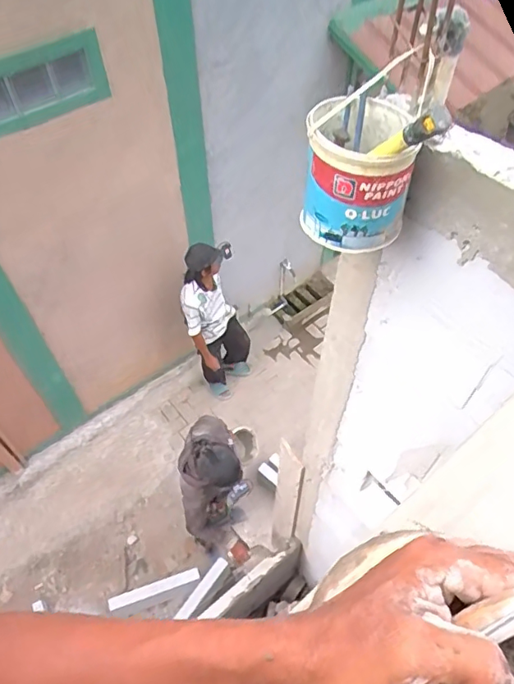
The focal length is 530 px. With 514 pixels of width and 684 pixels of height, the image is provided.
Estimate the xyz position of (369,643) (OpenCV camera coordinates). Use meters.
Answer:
(0.048, 0.128, 0.223)

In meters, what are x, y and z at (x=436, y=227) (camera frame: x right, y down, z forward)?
(0.322, -0.205, 0.946)

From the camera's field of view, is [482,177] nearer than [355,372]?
Yes

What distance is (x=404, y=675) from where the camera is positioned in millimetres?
210

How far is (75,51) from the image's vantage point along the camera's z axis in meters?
2.044

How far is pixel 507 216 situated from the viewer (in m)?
0.813

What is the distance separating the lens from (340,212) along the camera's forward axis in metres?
0.866

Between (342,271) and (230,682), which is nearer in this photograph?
(230,682)

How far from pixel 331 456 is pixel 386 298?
0.877 metres

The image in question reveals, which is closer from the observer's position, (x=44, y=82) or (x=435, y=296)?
(x=435, y=296)

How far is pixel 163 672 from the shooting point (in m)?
0.259

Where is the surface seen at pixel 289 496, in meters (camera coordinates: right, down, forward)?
(0.150, 0.715, 2.438)

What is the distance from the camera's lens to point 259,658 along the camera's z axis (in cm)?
24.7

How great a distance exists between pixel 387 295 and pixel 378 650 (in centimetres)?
102.4

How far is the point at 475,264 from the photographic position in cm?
92.1

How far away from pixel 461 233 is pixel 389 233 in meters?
0.121

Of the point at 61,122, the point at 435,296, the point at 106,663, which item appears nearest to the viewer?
the point at 106,663

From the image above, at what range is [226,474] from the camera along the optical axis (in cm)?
258.2

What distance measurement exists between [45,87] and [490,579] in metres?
2.299

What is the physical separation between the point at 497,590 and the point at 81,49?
2314 mm

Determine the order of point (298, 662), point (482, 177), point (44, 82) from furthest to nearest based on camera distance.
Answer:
point (44, 82) > point (482, 177) > point (298, 662)

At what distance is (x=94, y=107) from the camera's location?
2.428 metres

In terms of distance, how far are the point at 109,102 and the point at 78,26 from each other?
581mm
